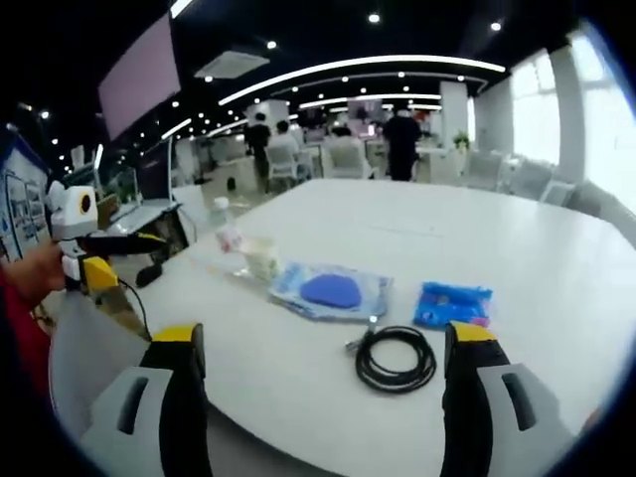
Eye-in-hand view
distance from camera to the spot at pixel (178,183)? 376.6 cm
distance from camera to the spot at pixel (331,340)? 28.5 cm
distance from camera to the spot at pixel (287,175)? 300.8 cm
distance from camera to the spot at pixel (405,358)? 23.8 cm
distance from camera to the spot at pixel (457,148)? 261.0 cm
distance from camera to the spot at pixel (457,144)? 267.1 cm
